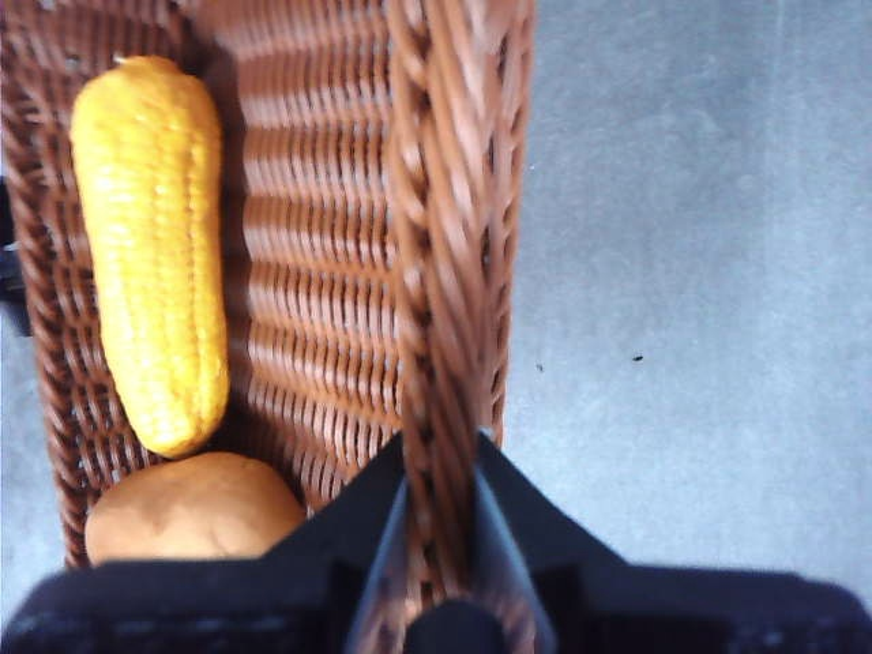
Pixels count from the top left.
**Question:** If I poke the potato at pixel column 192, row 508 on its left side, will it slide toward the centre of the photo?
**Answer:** yes

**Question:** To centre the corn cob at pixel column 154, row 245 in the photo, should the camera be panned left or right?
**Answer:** left

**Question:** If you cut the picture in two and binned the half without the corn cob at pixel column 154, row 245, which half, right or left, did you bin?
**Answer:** right

